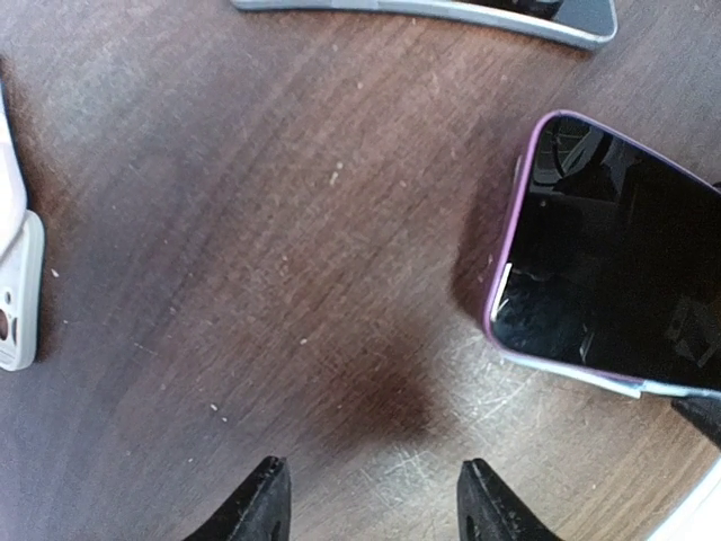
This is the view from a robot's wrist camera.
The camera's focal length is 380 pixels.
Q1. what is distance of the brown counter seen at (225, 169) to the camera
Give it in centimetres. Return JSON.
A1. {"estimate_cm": 11.9}

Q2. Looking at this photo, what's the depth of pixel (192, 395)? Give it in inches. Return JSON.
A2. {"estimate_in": 4.9}

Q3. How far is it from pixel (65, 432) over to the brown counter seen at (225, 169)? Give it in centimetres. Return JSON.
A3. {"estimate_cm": 14.7}

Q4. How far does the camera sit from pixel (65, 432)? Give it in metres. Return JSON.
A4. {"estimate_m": 0.131}

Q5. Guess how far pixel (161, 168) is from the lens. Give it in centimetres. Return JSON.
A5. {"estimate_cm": 12.0}

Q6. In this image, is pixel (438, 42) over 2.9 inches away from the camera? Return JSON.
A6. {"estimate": true}

